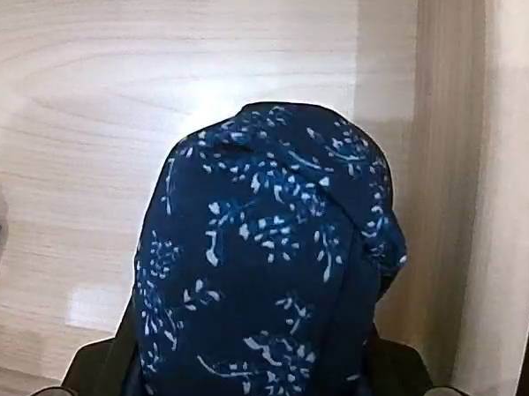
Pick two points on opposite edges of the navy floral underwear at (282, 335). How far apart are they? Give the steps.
Physical size: about 4.0 cm
Opposite edges: (137, 322), (367, 343)
Size in pixels = sqrt((367 - 137)^2 + (343 - 322)^2) = 231 px
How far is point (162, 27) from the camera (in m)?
0.159
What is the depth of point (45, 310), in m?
0.168
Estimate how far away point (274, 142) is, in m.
0.087
